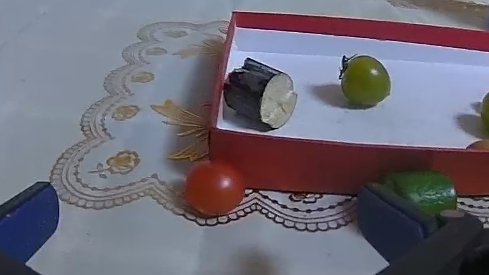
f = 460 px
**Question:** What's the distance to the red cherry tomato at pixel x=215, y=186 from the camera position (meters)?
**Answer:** 0.201 meters.

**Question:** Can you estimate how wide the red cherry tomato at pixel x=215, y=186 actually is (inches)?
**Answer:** 1.1 inches.

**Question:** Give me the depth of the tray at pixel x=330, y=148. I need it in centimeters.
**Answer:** 20.7 centimeters.

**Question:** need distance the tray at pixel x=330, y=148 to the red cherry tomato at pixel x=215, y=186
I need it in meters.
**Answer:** 0.057 meters.

